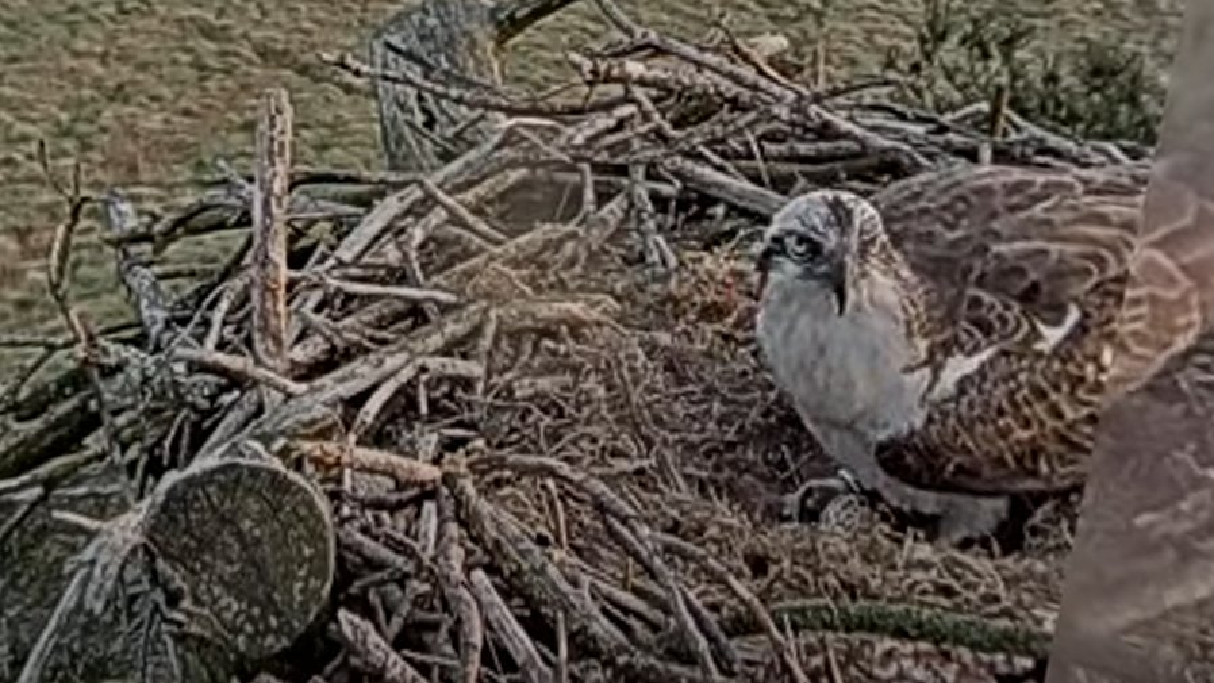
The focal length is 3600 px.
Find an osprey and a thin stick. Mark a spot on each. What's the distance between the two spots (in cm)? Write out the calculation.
Osprey: pixel (959, 329), depth ≈ 269.4 cm
Thin stick: pixel (271, 231), depth ≈ 304.0 cm
Difference in the image plane ≈ 55.4 cm
Depth difference = 304.0 − 269.4 = 34.6 cm
Distance = √(difference in the image plane² + depth difference²) = √(55.4² + 34.6²) = 65.3 cm
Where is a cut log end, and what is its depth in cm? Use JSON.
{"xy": [246, 549], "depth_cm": 278.9}
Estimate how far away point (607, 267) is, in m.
3.199
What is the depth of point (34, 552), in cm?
308.3
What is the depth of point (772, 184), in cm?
336.4
